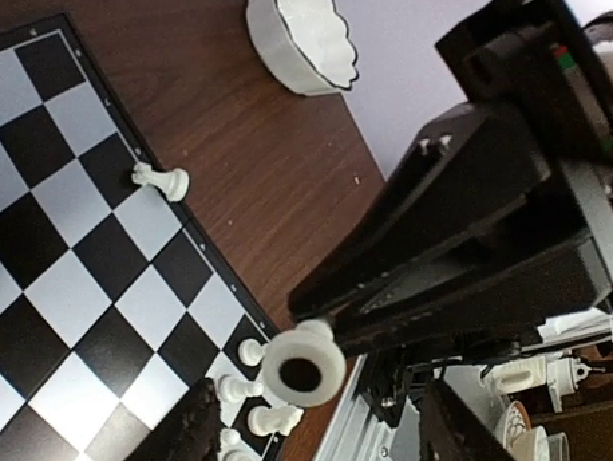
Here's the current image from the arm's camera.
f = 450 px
Along the line the hand is pointing, how far ahead of the fingertips does the pawn at pixel (268,421) lie? (Unit: millimeters) A rough figure will do. Answer in a sentence.
Along the tool axis, the pawn at pixel (268,421) sits beyond the tool tip by 81 millimetres.
can u tell if the pawn at pixel (268,421) is left or right of gripper
Answer in a sentence.
Relative to my fingers, the pawn at pixel (268,421) is on my left.
State the up/down offset of the pawn at pixel (268,421) from the gripper's pointing line in the gripper frame. (Unit: millimeters) A rough figure will do. Answer in a sentence.
Relative to where the jaws point in the wrist view, the pawn at pixel (268,421) is 134 millimetres down.
